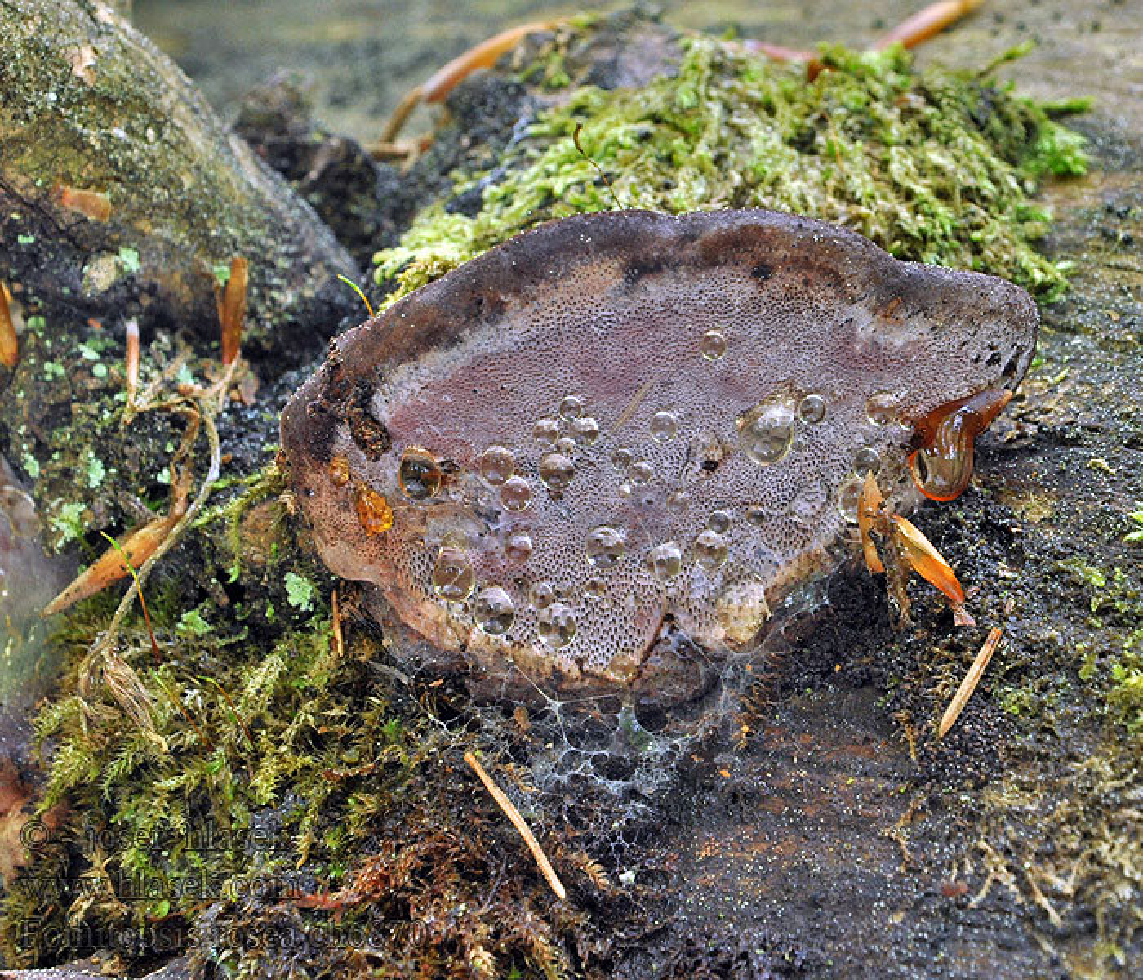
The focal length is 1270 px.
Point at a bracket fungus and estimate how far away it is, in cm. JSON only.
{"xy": [642, 433], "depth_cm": 7.7}
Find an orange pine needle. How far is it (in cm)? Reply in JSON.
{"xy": [518, 827], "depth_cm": 7.6}
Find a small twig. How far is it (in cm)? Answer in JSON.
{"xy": [155, 556], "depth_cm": 8.7}
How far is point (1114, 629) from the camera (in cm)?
7.5
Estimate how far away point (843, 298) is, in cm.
7.5
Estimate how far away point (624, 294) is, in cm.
7.4
